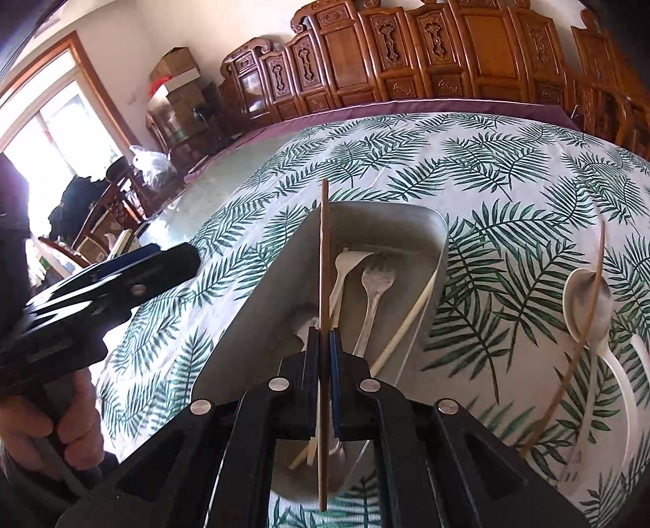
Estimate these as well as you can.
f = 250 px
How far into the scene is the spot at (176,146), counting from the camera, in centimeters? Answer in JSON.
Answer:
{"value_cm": 131.6}
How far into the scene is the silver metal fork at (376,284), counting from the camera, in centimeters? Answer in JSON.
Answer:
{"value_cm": 18.8}
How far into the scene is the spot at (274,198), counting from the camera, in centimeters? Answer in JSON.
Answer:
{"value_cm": 38.6}
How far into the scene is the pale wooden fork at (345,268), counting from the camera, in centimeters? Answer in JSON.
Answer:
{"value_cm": 20.3}
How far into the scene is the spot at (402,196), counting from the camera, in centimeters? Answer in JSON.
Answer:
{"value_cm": 27.5}
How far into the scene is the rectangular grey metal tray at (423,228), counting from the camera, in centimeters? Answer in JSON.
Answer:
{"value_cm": 18.2}
